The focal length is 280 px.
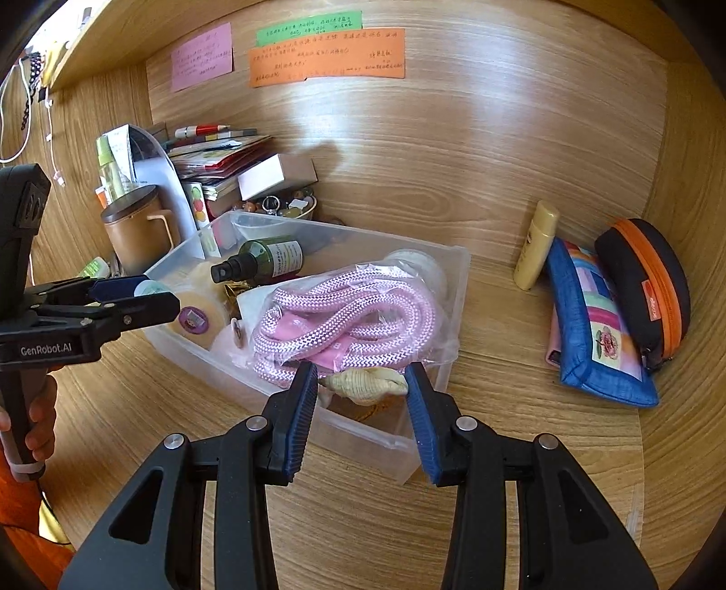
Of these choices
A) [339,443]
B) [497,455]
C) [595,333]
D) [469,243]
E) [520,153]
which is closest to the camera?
[497,455]

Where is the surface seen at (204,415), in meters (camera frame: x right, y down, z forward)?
(-0.120, 0.089, 0.183)

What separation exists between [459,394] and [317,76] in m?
0.364

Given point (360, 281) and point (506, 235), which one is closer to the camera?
point (360, 281)

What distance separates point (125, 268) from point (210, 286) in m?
0.221

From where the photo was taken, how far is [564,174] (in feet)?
0.740

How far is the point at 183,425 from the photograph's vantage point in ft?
0.572

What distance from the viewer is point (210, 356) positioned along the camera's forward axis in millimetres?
137

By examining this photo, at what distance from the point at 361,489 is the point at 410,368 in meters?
0.100

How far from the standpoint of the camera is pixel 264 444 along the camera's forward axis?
71 millimetres

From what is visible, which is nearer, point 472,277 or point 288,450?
point 288,450

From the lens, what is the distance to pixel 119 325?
0.369 ft

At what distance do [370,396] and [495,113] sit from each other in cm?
29.4

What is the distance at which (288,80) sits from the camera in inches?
10.26

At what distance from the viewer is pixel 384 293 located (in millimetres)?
164

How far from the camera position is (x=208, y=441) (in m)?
0.070

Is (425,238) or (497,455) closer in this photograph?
(497,455)

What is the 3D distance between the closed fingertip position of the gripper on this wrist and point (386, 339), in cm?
3.0

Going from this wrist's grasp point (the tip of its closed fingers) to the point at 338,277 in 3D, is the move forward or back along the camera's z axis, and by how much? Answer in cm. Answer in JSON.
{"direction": "forward", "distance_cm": 5.1}

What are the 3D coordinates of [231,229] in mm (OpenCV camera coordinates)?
(-145, -83, 292)

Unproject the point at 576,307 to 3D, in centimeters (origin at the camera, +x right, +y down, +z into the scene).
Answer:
(18.2, 0.5, 18.2)

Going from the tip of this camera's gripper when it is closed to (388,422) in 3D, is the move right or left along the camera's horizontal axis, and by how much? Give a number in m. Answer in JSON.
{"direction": "right", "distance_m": 0.020}

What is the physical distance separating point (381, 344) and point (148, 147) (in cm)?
34.6

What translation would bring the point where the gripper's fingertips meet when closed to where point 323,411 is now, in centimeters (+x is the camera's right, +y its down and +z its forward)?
(-1.6, 1.2, -1.2)

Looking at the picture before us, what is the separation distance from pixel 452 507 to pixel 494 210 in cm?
30.0

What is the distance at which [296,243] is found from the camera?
9.87 inches

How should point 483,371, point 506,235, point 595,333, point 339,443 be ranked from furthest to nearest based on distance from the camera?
1. point 506,235
2. point 483,371
3. point 595,333
4. point 339,443
